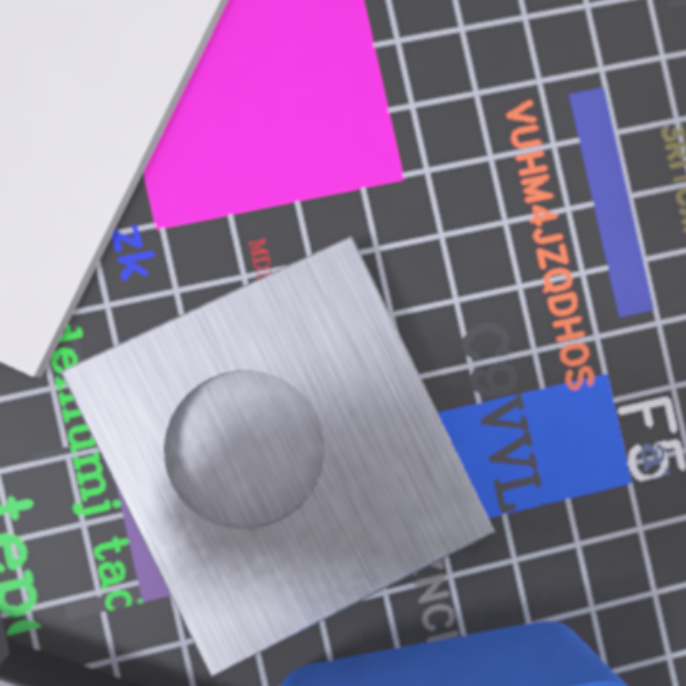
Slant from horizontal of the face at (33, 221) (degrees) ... 0
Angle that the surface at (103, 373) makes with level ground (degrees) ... 0
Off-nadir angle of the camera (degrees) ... 5
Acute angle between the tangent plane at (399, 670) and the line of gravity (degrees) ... 0
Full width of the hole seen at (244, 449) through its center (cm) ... 3
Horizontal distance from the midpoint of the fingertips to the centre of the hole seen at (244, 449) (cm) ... 3
